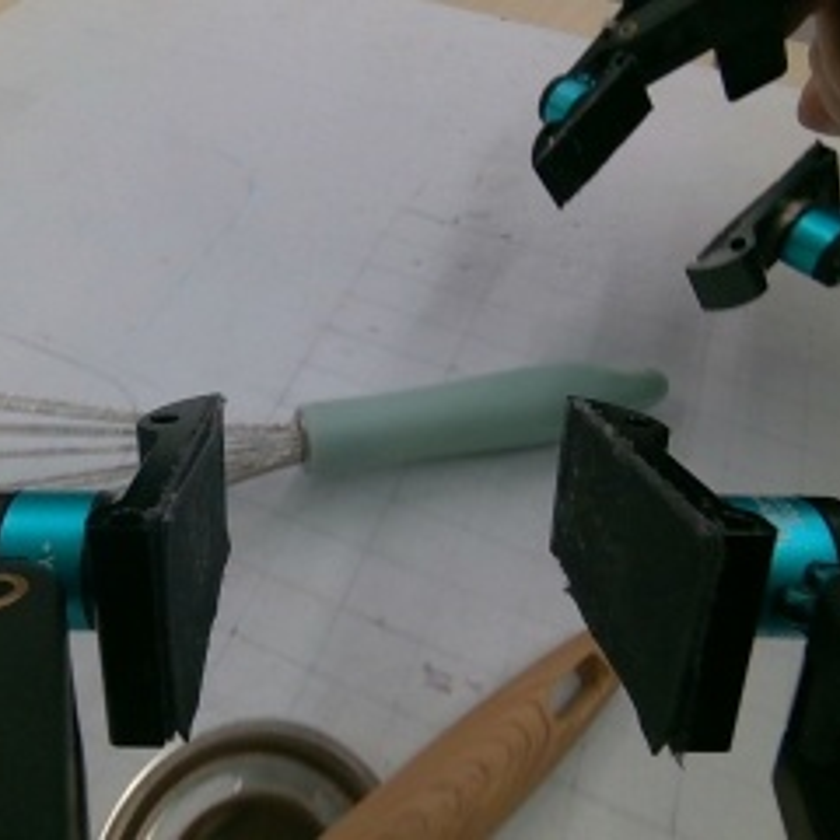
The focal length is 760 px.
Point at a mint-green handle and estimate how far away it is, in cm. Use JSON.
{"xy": [495, 411], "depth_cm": 23.2}
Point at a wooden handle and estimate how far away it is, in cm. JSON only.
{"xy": [449, 796], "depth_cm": 16.2}
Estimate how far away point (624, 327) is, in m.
0.284
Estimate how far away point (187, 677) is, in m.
0.082
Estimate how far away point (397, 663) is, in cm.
20.2
